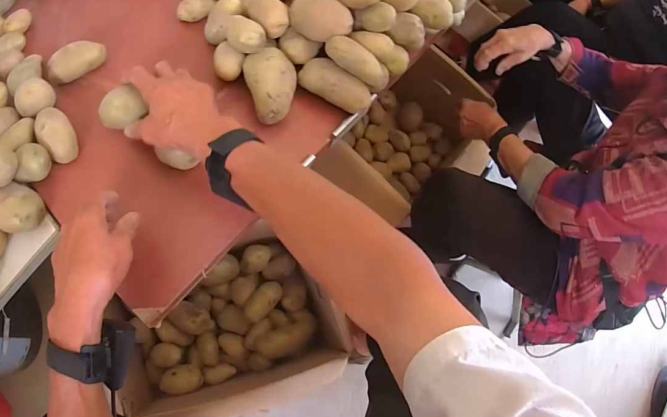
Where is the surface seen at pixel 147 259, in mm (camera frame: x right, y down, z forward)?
(-223, 63, 412)

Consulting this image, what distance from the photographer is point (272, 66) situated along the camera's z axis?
47.1 cm

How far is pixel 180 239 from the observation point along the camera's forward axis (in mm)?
434

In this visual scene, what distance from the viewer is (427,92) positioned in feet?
3.450

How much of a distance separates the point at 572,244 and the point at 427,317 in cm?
49.4

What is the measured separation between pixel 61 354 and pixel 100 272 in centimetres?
8.4

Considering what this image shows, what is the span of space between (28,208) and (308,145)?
38.3 cm

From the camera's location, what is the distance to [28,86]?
1.199 feet

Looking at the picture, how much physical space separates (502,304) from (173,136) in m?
0.943

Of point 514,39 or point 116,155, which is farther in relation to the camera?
point 514,39

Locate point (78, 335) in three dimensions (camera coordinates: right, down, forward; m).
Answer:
(-0.205, 0.107, 0.244)

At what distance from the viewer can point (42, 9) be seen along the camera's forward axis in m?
0.496

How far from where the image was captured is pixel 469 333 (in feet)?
0.728

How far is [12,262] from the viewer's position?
36.3 cm

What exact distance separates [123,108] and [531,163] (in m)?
0.603

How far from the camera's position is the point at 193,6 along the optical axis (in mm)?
513

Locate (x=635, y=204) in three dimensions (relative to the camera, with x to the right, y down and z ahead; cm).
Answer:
(43.3, -0.2, 40.6)

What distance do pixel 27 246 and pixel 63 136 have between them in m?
0.160

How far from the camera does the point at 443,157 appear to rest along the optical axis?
3.368ft
